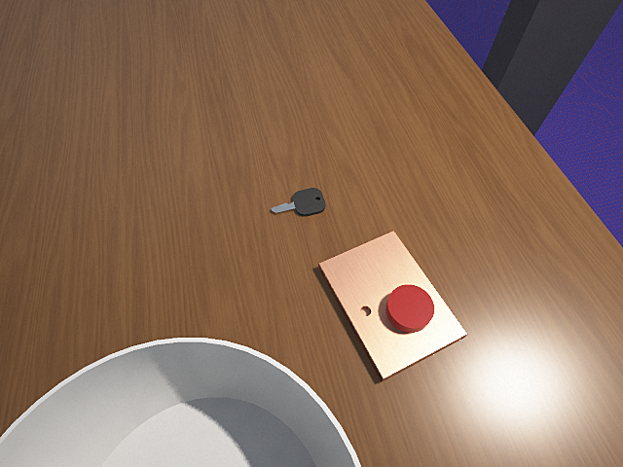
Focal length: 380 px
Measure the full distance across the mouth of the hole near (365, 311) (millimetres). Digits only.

7

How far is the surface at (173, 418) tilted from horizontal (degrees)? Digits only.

0

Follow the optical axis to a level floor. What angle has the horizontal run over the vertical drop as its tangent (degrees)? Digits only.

32

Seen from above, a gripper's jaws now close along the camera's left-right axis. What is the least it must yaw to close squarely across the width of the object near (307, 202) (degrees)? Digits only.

75

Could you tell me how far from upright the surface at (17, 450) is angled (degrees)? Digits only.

3

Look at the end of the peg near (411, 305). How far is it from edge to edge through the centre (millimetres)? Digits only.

31

